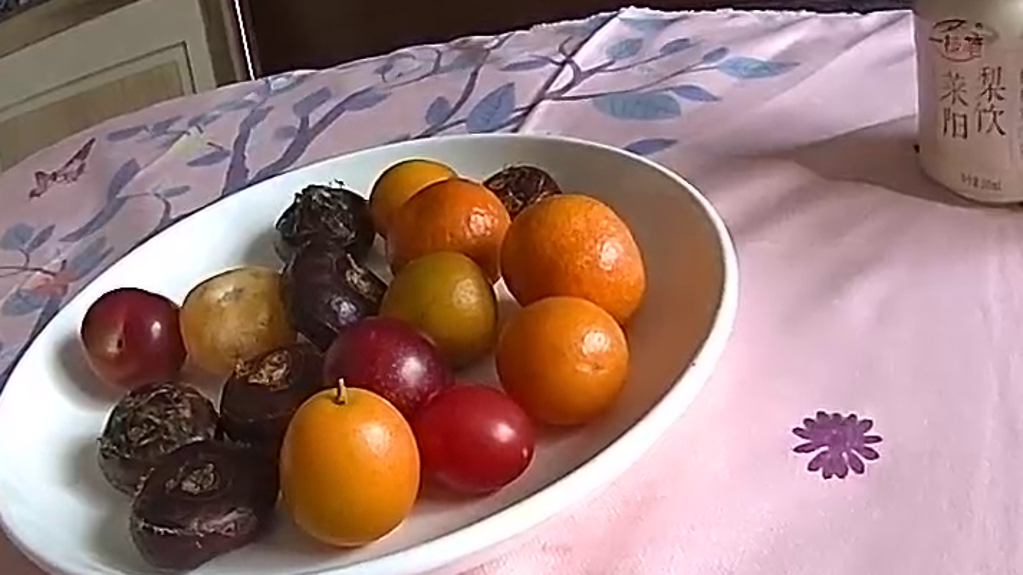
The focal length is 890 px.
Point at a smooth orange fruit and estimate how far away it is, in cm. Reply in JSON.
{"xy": [565, 361], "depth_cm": 23.3}
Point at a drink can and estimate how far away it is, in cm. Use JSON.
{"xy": [989, 16], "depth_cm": 23.8}
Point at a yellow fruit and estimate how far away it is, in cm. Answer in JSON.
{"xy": [446, 296], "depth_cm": 27.1}
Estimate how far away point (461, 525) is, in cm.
23.3
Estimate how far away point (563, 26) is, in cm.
55.1
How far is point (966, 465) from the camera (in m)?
0.20
